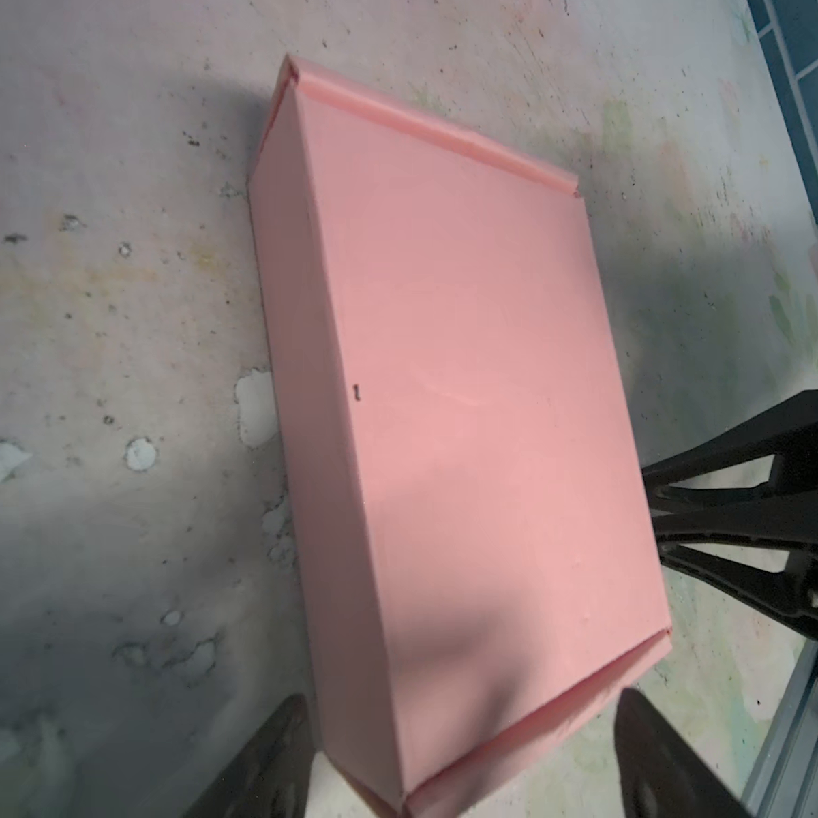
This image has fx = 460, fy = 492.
Q: Report the depth value at the box @ 484,583.
A: 10.8 cm
Q: How wide does the box @ 484,583 measure?
A: 11.0 cm
